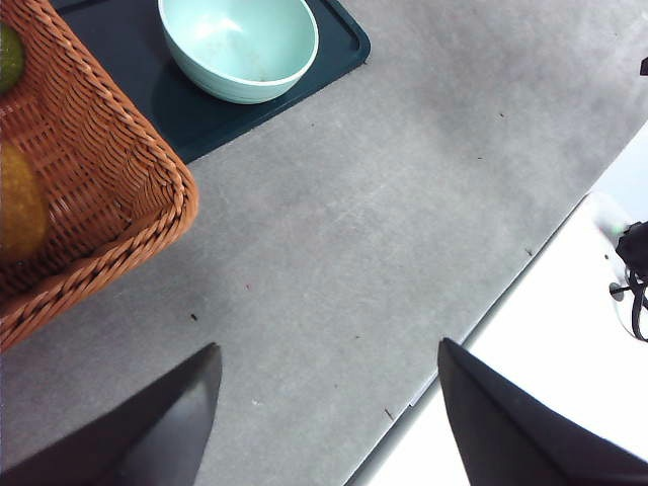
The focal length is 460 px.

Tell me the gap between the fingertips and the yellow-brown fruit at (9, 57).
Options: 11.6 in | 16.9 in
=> 11.6 in
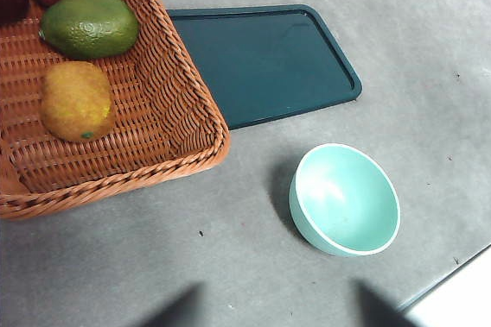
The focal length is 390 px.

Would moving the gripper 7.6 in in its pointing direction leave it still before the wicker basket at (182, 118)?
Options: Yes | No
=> Yes
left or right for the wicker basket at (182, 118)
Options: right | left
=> left
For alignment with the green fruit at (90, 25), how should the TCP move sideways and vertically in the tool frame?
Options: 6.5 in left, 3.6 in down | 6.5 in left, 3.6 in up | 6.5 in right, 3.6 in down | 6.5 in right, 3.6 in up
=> 6.5 in left, 3.6 in up
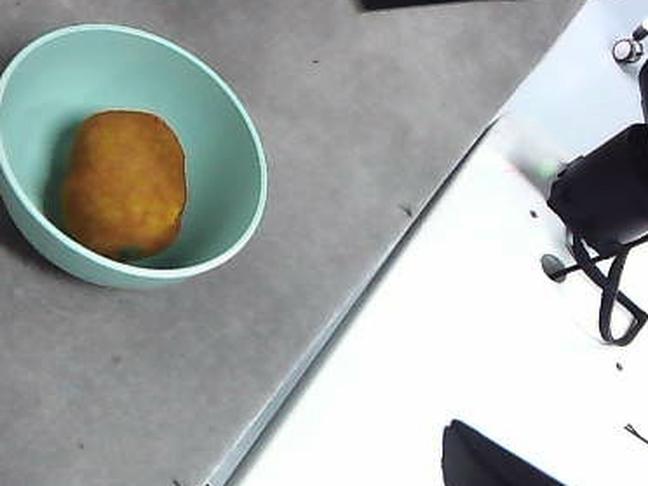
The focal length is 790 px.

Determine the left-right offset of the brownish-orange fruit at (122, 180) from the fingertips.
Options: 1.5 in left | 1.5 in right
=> 1.5 in left
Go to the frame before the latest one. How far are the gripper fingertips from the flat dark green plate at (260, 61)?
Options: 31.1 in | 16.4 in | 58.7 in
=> 16.4 in
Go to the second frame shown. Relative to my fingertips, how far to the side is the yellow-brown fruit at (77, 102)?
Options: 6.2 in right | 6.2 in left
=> 6.2 in left
